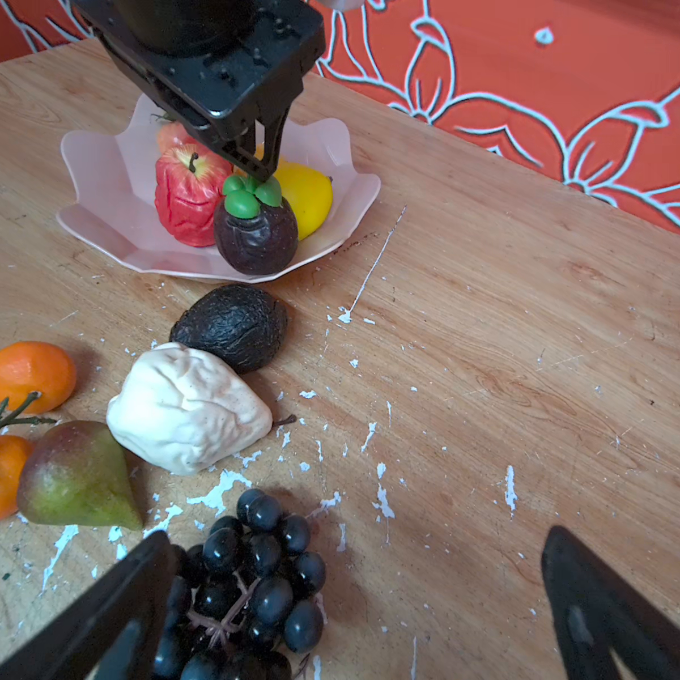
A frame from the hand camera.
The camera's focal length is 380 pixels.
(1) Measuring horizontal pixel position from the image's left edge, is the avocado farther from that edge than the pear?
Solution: yes
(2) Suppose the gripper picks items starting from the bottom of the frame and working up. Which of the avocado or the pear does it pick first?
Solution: the pear
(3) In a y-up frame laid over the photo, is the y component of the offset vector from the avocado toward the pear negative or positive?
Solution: negative
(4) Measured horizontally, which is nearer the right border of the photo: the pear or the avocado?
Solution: the avocado
